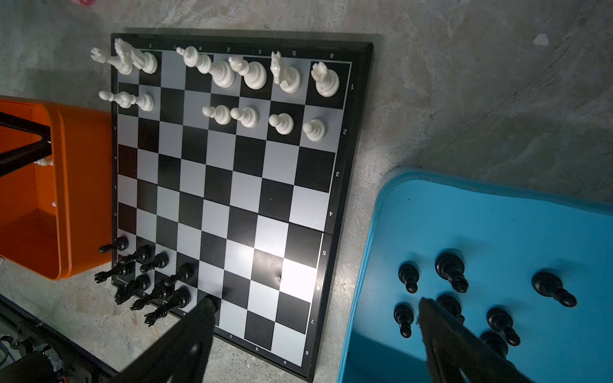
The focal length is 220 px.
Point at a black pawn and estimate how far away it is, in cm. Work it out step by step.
Pixel: (450, 265)
Opposite edges: (438, 256), (468, 285)
Size in pixels = sqrt((468 - 438)^2 + (285 - 256)^2) = 42 px
True size ≈ 2.8 cm
Depth = focal length * true size / size in pixels = 220 * 2.8 / 42 = 14.7 cm
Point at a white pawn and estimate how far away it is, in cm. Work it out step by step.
Pixel: (245, 116)
Opposite edges: (234, 107), (256, 123)
Size in pixels = sqrt((256 - 234)^2 + (123 - 107)^2) = 27 px
True size ≈ 2.2 cm
Depth = focal length * true size / size in pixels = 220 * 2.2 / 27 = 17.9 cm
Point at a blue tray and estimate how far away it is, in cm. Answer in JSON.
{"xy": [514, 232], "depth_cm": 15.6}
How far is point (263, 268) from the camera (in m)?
0.21
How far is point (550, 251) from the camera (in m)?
0.15
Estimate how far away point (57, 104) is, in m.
0.23
